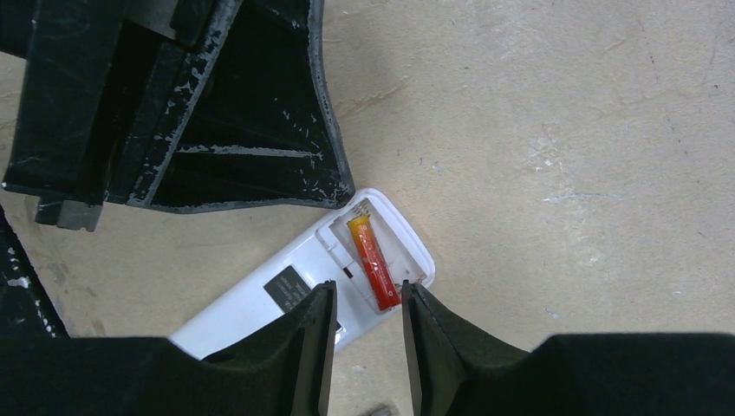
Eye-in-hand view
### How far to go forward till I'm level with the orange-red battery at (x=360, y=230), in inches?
1.0 in in the pointing direction.

